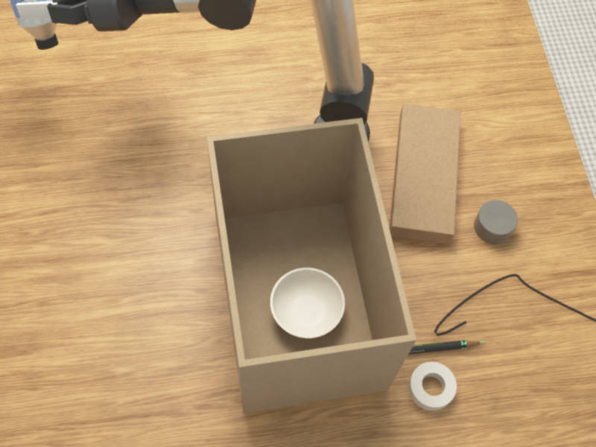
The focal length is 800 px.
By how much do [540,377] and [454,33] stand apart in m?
0.607

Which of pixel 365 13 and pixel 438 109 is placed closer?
pixel 438 109

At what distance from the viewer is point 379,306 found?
1034 millimetres

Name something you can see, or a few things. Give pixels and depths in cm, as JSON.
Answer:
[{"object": "box", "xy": [425, 174], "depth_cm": 120.3}, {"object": "marker", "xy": [442, 346], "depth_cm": 110.7}]

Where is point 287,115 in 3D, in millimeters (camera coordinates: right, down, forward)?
(-16, -173, 1281)

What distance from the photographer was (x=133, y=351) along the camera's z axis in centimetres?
109.7

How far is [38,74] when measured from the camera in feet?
4.253

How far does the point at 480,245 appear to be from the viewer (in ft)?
3.911

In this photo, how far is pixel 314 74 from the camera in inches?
51.93

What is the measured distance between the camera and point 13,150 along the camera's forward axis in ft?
4.037

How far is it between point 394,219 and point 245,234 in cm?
22.1

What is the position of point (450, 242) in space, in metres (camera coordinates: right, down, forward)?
(0.227, 0.028, 1.183)

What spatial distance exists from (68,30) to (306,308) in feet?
2.079

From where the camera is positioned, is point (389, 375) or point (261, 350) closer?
point (389, 375)

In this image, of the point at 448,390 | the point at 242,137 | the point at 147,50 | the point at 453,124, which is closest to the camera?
the point at 242,137

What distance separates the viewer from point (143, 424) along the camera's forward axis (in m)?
1.054

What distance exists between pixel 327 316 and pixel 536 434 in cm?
32.3

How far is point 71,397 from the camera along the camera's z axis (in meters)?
1.066
